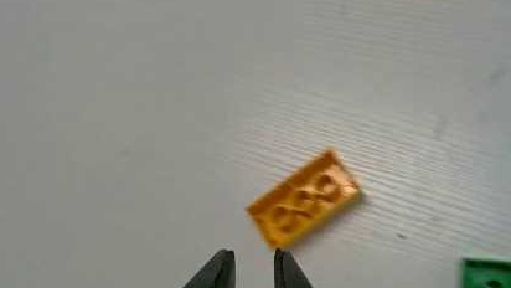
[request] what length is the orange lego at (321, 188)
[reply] roughly 2.5 inches
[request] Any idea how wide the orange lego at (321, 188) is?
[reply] roughly 1.3 inches
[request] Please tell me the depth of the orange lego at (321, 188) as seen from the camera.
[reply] roughly 11.4 inches
